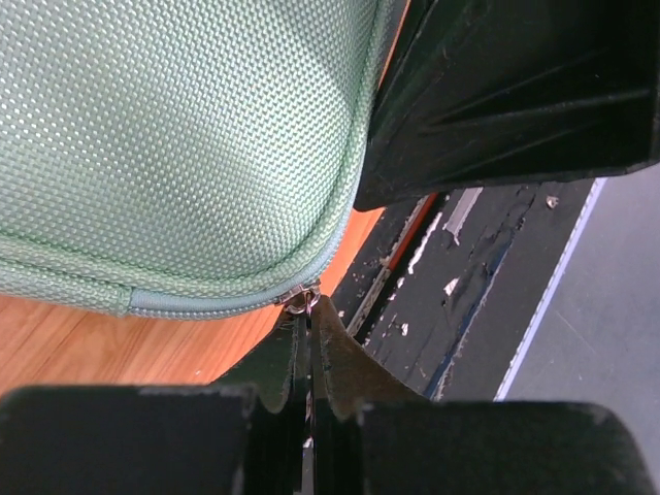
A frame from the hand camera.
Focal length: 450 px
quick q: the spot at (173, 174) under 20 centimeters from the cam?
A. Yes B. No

A. Yes

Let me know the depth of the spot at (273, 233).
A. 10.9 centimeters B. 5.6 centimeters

A. 10.9 centimeters

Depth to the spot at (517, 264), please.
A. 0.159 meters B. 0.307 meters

B. 0.307 meters

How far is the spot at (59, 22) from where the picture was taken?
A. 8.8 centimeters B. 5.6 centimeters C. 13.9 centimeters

A. 8.8 centimeters

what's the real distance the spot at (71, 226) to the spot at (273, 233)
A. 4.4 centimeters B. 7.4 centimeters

A. 4.4 centimeters

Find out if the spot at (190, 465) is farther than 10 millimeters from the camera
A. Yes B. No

A. Yes

